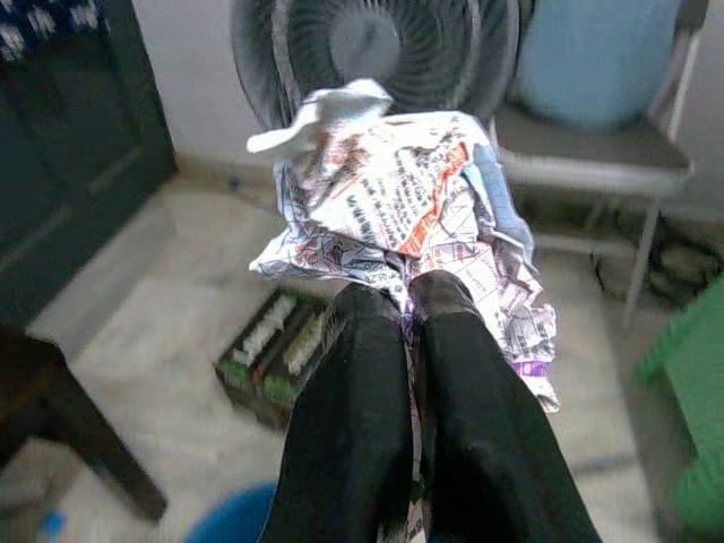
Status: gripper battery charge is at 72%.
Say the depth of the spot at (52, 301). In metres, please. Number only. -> 1.040
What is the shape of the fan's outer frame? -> Round.
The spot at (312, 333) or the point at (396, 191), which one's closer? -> point at (396, 191)
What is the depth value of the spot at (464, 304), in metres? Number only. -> 0.084
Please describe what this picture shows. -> A gripper with two dark fingers is holding crumpled printed paper in a room with a fan, a chair and a pale floor.
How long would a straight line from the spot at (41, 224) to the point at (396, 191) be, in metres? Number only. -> 1.130
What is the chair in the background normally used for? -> Sitting on.
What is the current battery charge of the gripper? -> The gripper's battery charge is 72%.
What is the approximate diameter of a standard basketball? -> A standard basketball is approximately 24 centimetres in diameter.
